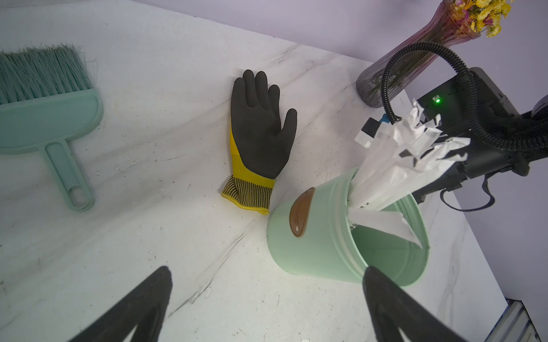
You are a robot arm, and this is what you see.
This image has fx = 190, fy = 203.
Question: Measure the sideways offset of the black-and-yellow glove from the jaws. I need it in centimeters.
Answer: Left by 1.3 cm.

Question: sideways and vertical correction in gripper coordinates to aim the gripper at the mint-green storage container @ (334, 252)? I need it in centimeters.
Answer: Right by 5.7 cm, then down by 5.0 cm.

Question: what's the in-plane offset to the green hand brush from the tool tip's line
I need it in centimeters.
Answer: Left by 24.8 cm, then up by 5.4 cm.

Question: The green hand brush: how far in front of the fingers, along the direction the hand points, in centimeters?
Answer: 16.4 cm.

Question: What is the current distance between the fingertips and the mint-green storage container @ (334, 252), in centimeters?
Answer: 9.5 cm.

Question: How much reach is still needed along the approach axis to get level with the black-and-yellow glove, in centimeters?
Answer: 23.4 cm.

